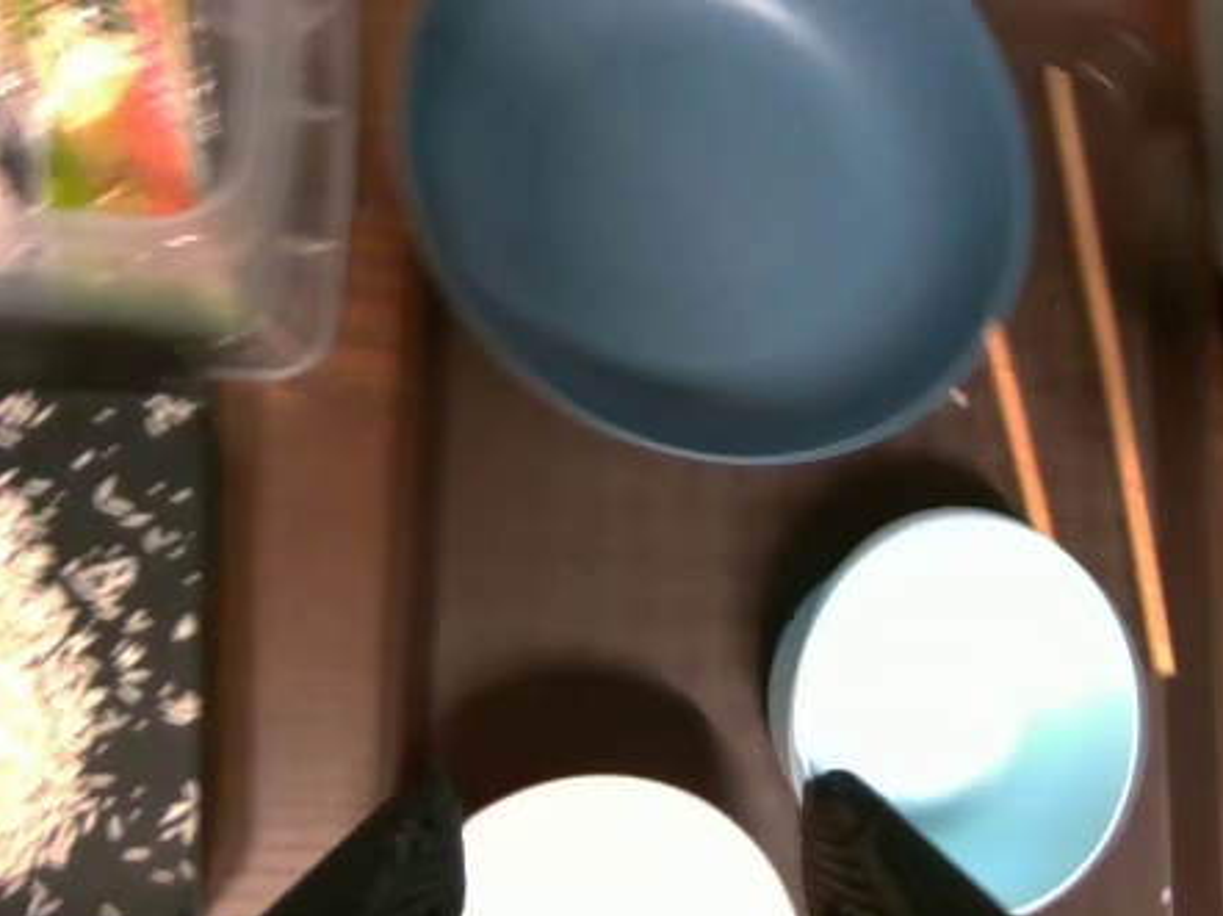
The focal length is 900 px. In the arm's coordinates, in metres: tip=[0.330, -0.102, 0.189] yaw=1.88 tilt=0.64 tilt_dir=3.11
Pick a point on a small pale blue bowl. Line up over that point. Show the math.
Small pale blue bowl: pixel (958, 679)
Where the gripper would land: (465, 692)
Gap right in the image ≈ 0.163 m
Gap up in the image ≈ 0.006 m
Image right, in the arm's axes = (cos(yaw), sin(yaw)) = (cos(1.88), sin(1.88)) = (-0.304, 0.953)
Image up, in the arm's axes = (-sin(yaw), cos(yaw)) = (-0.953, -0.304)
Move = gap right × image right + gap up × image up = 0.163 × (-0.304, 0.953) + 0.006 × (-0.953, -0.304) = (-0.055, 0.154) m
New position = tip + move = (0.330, -0.102) + (-0.055, 0.154) = (0.275, 0.052) m
Length of the move = √((-0.055)² + 0.154²) = 0.164 m
Lined up before the move (within 0.02 m)? 0.164 ≥ 0.02, so no
